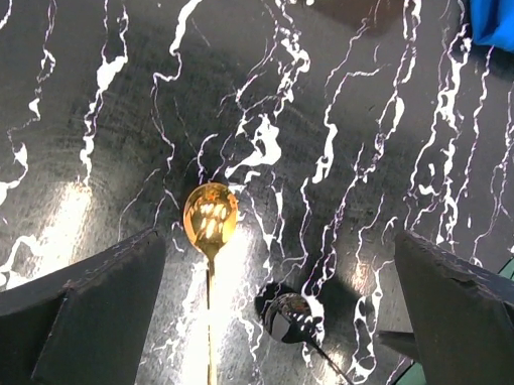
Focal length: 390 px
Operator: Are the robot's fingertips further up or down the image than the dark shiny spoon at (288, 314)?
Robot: up
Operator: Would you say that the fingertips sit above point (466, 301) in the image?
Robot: yes
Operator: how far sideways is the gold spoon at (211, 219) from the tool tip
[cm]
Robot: 5.1 cm to the left
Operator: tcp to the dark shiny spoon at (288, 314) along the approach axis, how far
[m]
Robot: approximately 0.046 m
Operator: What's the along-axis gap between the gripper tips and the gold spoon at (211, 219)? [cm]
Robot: approximately 7.6 cm
